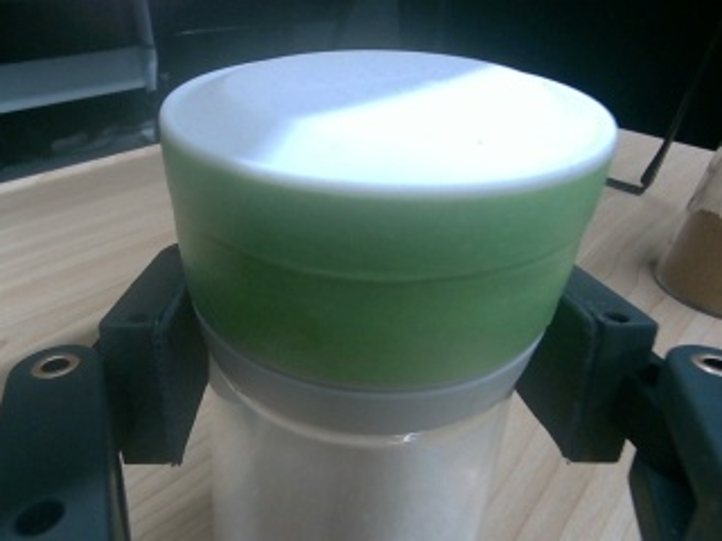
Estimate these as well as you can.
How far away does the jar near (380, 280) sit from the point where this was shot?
around 5.6 centimeters
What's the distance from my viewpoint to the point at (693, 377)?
around 7.0 centimeters
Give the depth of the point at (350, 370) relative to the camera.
around 6.4 centimeters
